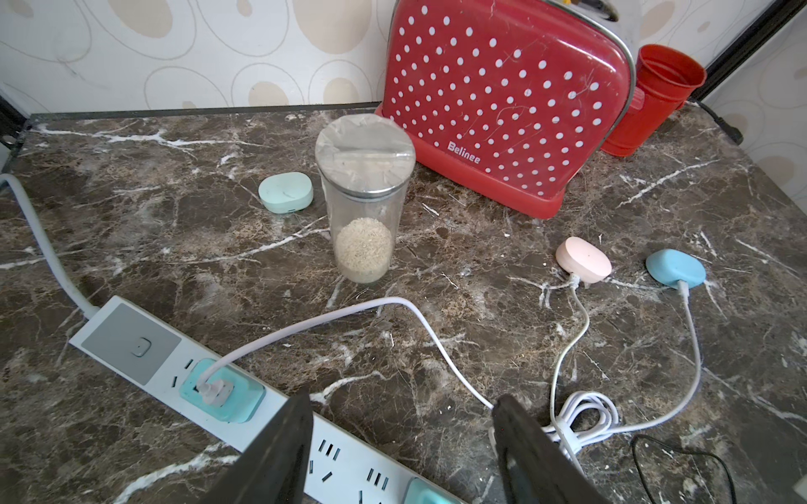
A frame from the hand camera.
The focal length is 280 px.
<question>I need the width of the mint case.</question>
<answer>59 mm</answer>
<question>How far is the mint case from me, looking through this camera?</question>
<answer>323 mm</answer>
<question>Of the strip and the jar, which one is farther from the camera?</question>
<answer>The strip</answer>
